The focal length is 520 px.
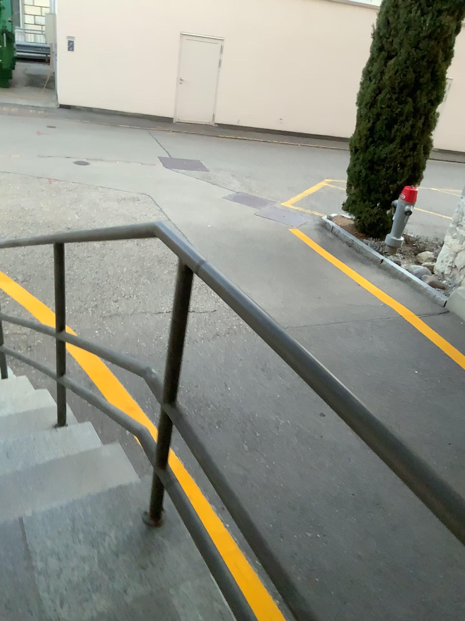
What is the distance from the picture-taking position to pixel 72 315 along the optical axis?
4406 millimetres

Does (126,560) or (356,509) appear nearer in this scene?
(126,560)

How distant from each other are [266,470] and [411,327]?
8.22ft

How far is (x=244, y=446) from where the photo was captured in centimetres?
324

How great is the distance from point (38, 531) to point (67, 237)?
928mm

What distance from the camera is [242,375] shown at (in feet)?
12.7

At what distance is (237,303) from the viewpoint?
3.15 feet

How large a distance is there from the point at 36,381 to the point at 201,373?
1148 mm

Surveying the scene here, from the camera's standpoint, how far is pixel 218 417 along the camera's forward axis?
11.3ft

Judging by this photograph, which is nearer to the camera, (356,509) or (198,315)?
(356,509)

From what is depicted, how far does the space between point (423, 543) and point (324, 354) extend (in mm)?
1750

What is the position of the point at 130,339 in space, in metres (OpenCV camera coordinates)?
(-0.80, 0.28, 4.09)

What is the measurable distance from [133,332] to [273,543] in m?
2.10

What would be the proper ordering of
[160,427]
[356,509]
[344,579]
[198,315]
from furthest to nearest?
[198,315] → [356,509] → [344,579] → [160,427]

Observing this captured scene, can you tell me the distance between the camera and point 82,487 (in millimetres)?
1835

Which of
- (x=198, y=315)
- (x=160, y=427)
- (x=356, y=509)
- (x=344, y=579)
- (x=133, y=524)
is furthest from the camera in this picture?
(x=198, y=315)

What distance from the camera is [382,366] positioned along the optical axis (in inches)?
167

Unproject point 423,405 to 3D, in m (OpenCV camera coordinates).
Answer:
(1.43, 0.75, 3.84)

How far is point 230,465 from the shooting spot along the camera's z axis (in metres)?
3.04

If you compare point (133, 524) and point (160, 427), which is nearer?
point (160, 427)

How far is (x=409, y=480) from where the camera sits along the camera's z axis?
0.68m

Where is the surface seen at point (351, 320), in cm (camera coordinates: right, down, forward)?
(112, 15, 484)

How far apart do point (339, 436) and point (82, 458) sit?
194cm
